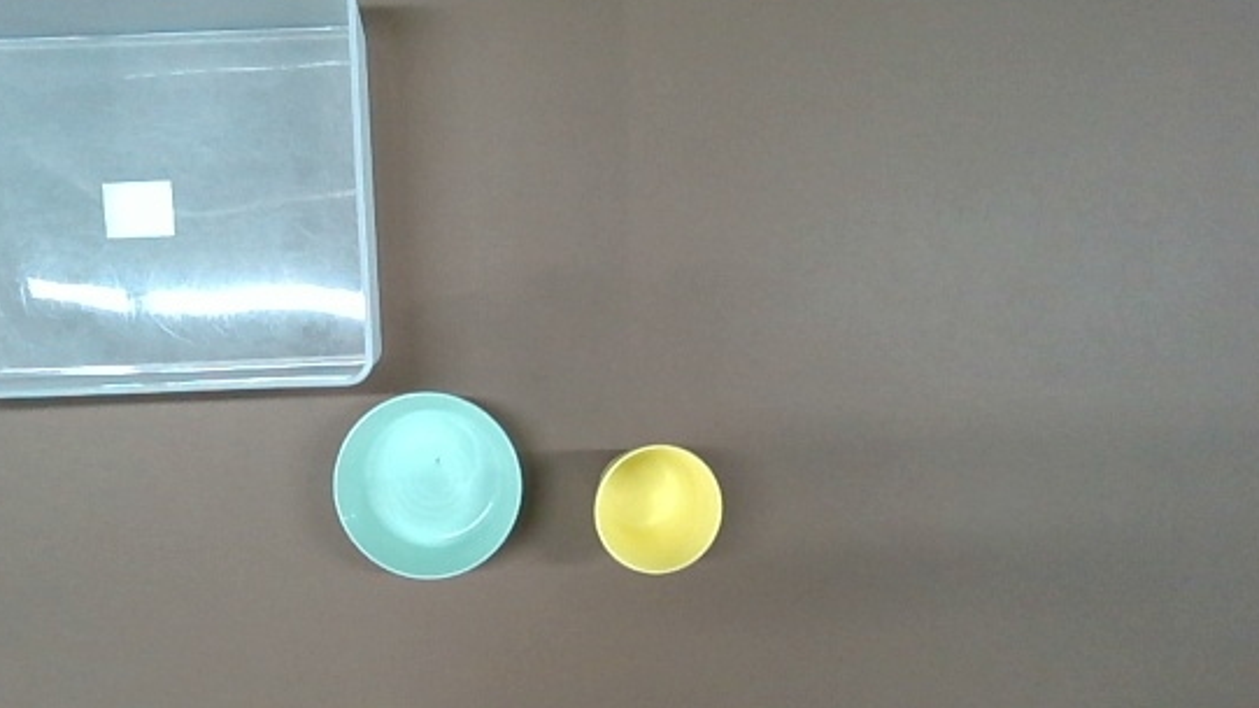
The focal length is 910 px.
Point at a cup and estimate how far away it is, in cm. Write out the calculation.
Location: (657, 506)
Edges: (657, 445), (657, 574)
Size in pixels = 574 - 445 = 129 px
Physical size ≈ 8.3 cm
Depth = focal length × physical size / size in pixels = 910 × 8.3 / 129 = 58.6 cm
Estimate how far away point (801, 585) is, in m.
0.63
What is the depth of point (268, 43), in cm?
58.3
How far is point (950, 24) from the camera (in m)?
0.59
